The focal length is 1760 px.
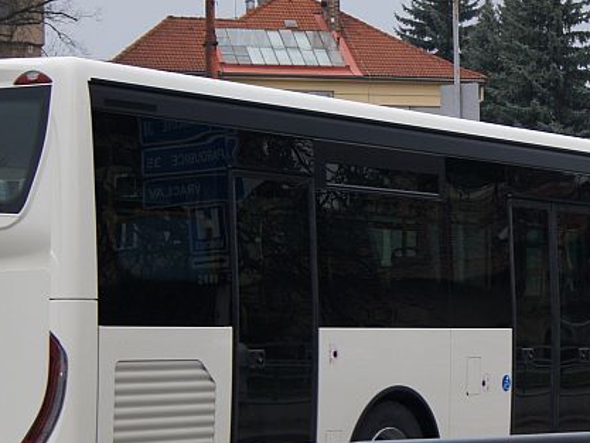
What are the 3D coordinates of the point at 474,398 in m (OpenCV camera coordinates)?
(1.40, 1.38, 13.63)

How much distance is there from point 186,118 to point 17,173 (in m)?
1.24

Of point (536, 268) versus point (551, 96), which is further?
point (551, 96)

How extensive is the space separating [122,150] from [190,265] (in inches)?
33.9

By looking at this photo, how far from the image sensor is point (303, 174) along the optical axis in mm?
12175

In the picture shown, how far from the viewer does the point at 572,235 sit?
15044 millimetres

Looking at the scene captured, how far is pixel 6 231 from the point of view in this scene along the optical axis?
34.3ft

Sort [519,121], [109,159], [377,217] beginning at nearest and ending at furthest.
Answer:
[109,159] → [377,217] → [519,121]

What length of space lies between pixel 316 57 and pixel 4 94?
6939 cm

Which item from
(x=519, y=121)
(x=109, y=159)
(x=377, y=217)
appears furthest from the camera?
(x=519, y=121)

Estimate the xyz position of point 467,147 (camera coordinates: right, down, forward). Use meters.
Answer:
(1.36, -0.58, 13.89)

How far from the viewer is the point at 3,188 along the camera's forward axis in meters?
10.5

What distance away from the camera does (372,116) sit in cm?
1291

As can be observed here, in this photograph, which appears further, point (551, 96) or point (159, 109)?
point (551, 96)

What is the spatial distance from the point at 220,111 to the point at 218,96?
0.10 metres

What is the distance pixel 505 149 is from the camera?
566 inches

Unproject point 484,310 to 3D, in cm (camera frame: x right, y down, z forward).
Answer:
(150, 70, 1383)

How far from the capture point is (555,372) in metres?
14.5

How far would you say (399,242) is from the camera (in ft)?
42.5

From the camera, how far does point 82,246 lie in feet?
33.7

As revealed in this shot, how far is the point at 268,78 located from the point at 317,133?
65140 millimetres

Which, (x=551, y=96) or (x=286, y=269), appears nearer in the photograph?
(x=286, y=269)

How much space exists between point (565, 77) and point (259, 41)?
15072mm
